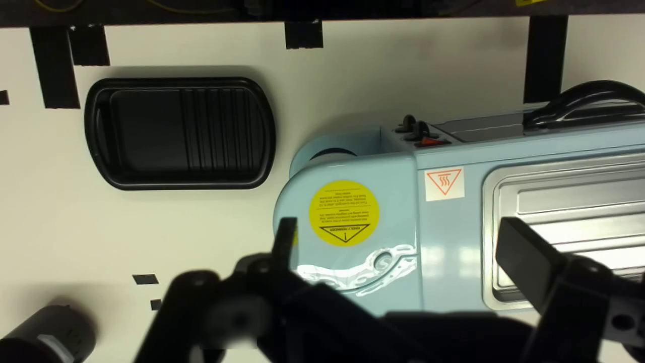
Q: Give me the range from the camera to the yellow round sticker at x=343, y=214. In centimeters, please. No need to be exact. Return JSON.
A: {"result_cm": 34}
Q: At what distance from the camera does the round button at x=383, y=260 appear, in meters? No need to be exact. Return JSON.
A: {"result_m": 0.35}
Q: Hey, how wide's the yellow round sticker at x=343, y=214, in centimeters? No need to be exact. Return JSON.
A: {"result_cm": 7}
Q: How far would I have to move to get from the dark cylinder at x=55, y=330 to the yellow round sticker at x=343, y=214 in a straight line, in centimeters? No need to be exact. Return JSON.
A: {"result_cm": 52}
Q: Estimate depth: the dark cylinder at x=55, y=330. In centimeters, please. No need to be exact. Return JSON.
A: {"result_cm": 57}
